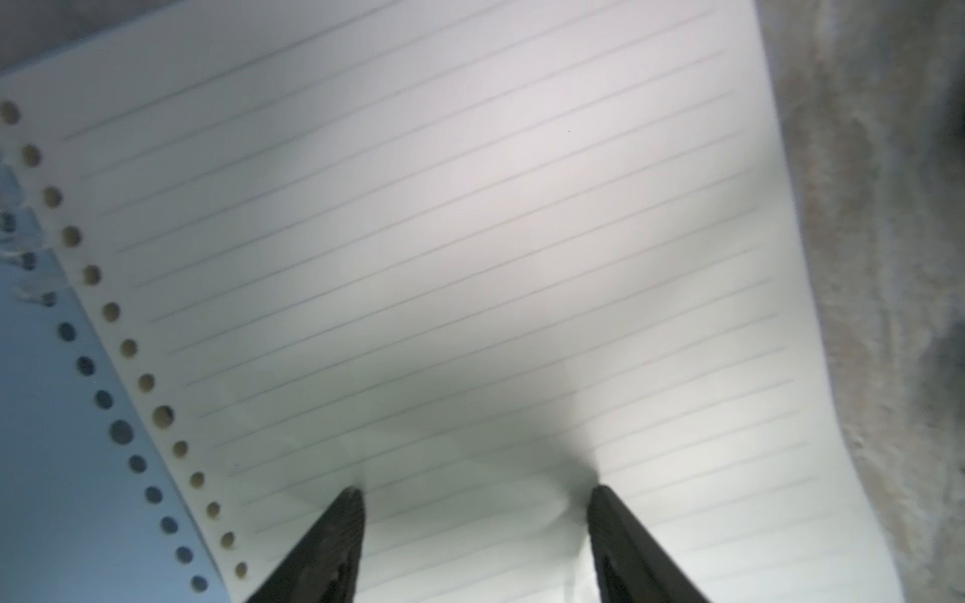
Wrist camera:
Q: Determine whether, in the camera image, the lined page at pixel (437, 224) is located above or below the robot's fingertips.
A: above
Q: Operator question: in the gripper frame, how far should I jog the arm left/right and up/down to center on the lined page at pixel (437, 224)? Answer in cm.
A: 1.0 cm left and 6.6 cm up
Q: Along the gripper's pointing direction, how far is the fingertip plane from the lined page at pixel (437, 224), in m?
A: about 0.023 m
